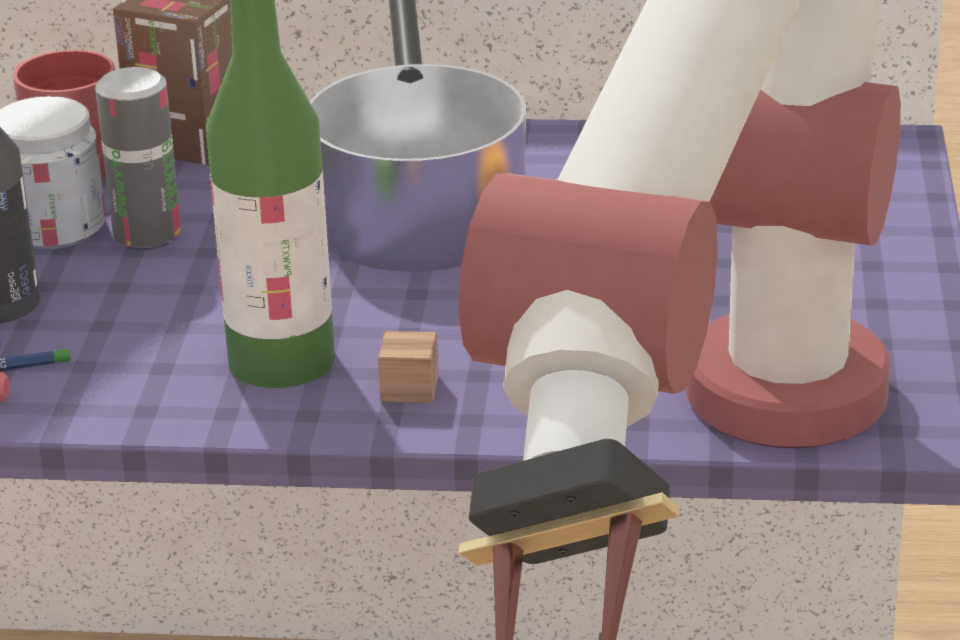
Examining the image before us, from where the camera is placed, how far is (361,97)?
6.200 feet

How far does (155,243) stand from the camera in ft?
6.01

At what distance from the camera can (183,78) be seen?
192.7 centimetres

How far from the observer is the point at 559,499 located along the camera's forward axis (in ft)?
3.86

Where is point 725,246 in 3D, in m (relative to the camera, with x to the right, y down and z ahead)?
(0.188, -0.056, 1.819)

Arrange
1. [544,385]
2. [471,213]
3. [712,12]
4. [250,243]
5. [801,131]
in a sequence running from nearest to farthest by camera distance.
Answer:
1. [544,385]
2. [712,12]
3. [801,131]
4. [250,243]
5. [471,213]

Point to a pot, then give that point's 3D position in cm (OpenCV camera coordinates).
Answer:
[413, 124], at (-5.4, -15.7, 191.6)

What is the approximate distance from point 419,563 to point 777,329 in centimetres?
98.0

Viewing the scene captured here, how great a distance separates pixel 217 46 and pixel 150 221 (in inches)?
7.44

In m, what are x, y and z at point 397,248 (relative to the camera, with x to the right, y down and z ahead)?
(-0.062, -0.054, 1.789)

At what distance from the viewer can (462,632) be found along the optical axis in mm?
2517

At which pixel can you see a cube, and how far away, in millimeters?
(408, 367), 1625 millimeters

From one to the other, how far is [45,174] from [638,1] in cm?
60.1

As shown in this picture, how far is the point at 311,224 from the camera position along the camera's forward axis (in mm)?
1612

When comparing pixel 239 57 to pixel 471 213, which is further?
pixel 471 213

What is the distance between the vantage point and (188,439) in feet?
5.28

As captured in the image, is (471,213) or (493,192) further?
(471,213)

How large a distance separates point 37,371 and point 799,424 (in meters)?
0.54

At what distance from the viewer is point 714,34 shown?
1323 mm
